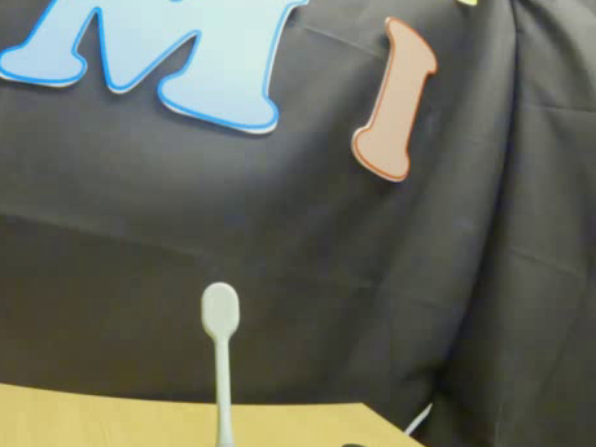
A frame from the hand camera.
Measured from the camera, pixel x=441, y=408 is 813 millimetres away.
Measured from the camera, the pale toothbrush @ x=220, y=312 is 157 millimetres away.
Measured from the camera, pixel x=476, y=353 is 777 millimetres away.
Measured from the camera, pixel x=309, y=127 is 681 millimetres away.
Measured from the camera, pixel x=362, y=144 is 708 millimetres away.
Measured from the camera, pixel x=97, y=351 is 522 millimetres away.
